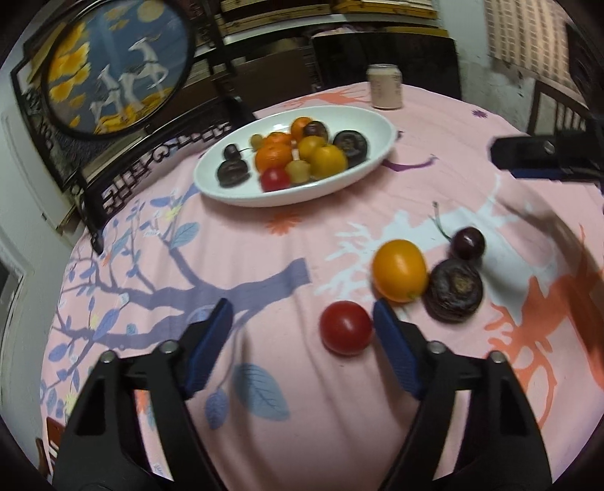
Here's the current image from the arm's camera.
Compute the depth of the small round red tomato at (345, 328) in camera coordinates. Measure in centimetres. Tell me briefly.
Somewhere near 11.1 cm.
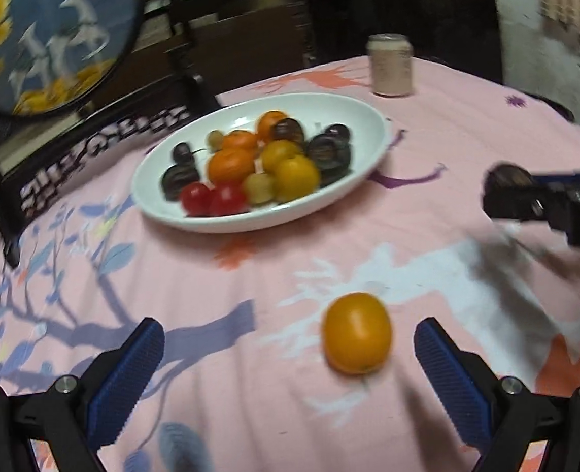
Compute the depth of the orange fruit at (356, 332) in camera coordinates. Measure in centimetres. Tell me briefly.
Somewhere near 13.4 cm.
